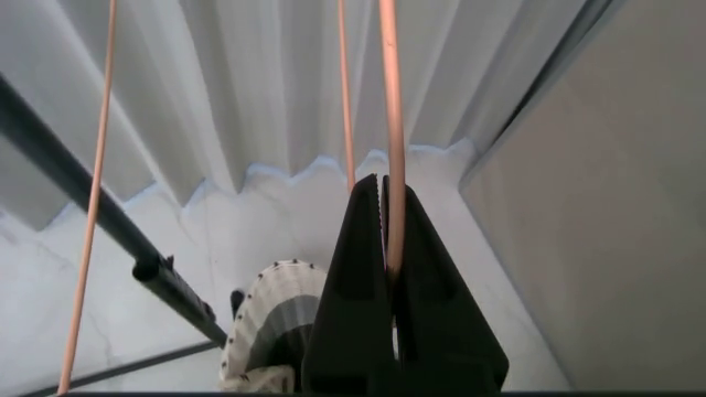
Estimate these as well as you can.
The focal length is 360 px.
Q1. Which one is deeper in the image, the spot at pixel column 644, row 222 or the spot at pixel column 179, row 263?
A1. The spot at pixel column 179, row 263

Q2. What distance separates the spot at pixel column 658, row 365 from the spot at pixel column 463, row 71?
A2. 917 mm

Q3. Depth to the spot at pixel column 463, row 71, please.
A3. 1111 mm

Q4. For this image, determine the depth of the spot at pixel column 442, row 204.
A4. 1345 mm

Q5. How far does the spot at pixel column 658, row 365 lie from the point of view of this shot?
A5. 819 mm

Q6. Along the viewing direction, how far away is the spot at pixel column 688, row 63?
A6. 693 mm

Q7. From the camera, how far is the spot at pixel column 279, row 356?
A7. 866 mm

